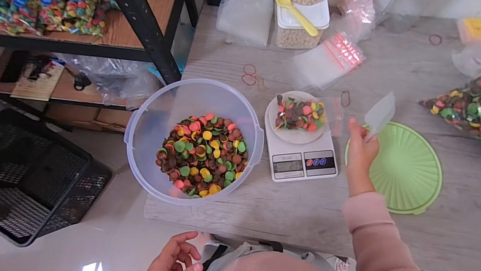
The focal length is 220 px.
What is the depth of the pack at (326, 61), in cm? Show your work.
Edge pixels: (292, 84), (357, 46)
Real size ~ 20.1 cm
Size in the image = sqrt((357 - 292)**2 + (84 - 46)**2) = 75 px
Distance from the camera = focal length * real size / size in the image = 220 * 20.1 / 75 = 59.0 cm
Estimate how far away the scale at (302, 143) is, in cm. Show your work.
Edge pixels: (300, 91), (300, 180)
Real size ~ 20.7 cm
Size in the image = 180 - 91 = 89 px
Distance from the camera = focal length * real size / size in the image = 220 * 20.7 / 89 = 51.2 cm
